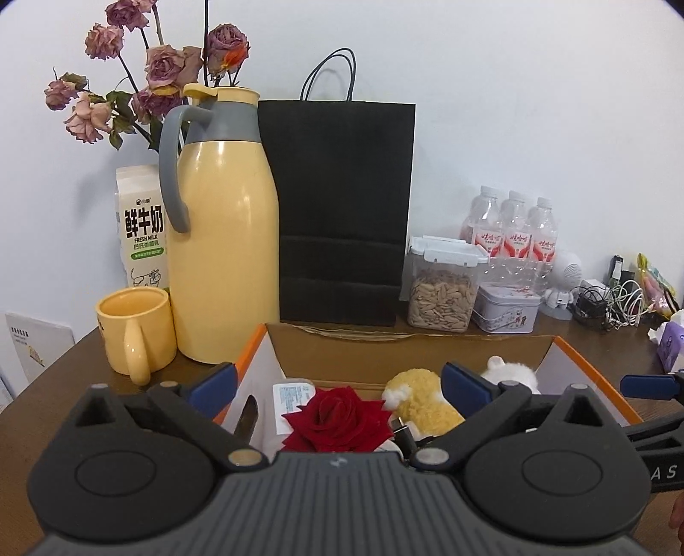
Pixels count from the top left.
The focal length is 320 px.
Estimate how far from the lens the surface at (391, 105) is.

It's roughly 37.4 centimetres from the lens.

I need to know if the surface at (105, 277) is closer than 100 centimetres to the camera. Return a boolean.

True

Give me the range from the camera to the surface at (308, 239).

44.7 centimetres, roughly.

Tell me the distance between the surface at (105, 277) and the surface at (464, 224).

Straight line: 76.1 centimetres.

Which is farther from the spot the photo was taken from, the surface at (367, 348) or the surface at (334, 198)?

The surface at (334, 198).

